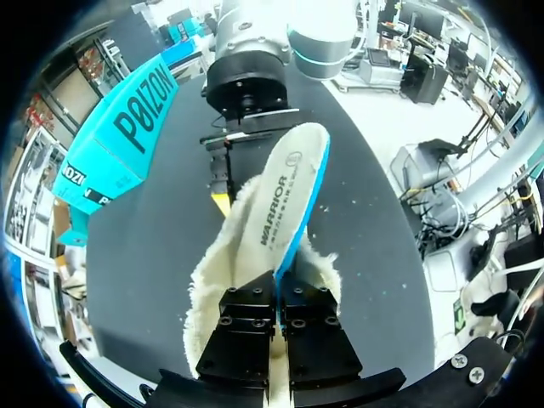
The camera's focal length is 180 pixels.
The distance between the camera and the insole at (x=286, y=196) comes out to 12.3 cm.
The range from the camera to the point at (x=409, y=238) is 18.5 cm.
The difference in camera distance, the point at (x=365, y=84) minus the point at (x=257, y=127), is 111.7 cm.
Looking at the point at (x=195, y=144) and the point at (x=155, y=336), the camera sits closer to the point at (x=155, y=336).
The range from the camera to the point at (x=169, y=263) is 20.7 cm.
The image puts the point at (x=284, y=107) at a depth of 16.2 cm.
